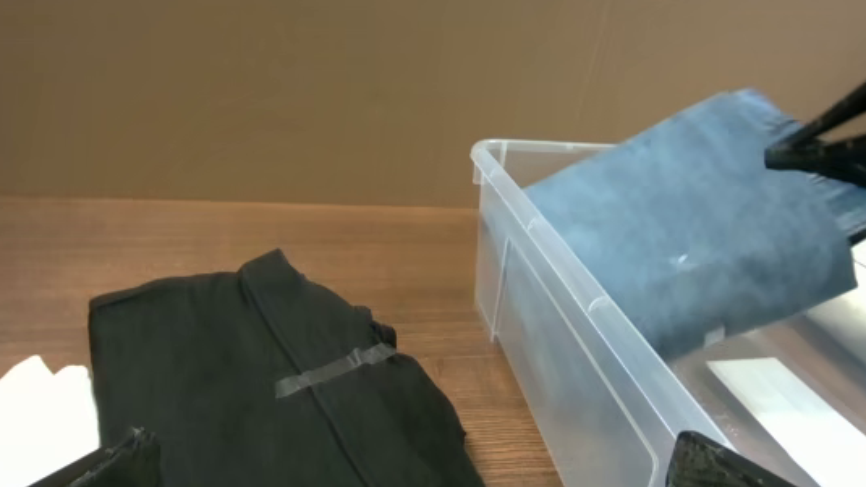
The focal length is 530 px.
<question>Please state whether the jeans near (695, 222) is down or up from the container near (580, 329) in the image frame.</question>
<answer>up</answer>
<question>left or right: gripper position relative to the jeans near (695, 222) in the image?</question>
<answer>left</answer>
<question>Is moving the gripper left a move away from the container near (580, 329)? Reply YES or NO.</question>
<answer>YES</answer>
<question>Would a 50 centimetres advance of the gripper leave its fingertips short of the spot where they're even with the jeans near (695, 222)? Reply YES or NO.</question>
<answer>NO</answer>
